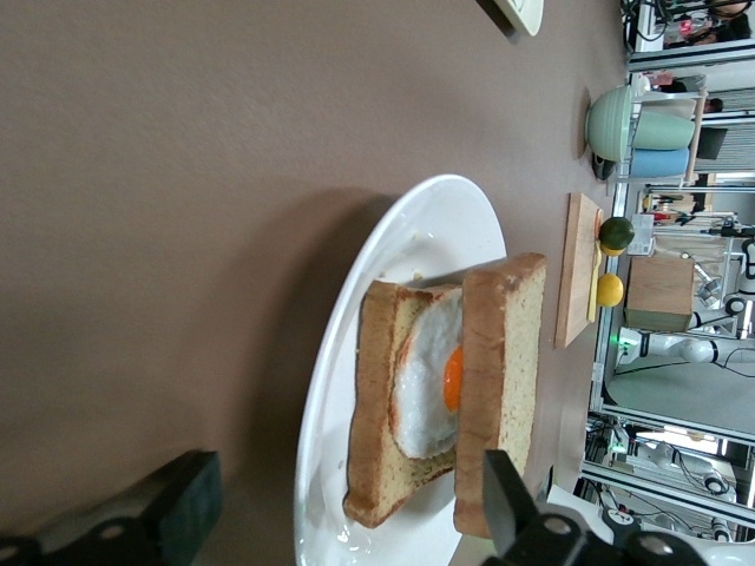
If the white plate near (520, 20) were knocked straight sideways toward the farther of the photo's left and right edges, which edge would it head for, right or left? -> left
Which side of the photo is the white plate near (520, 20) on, right or left? -> right
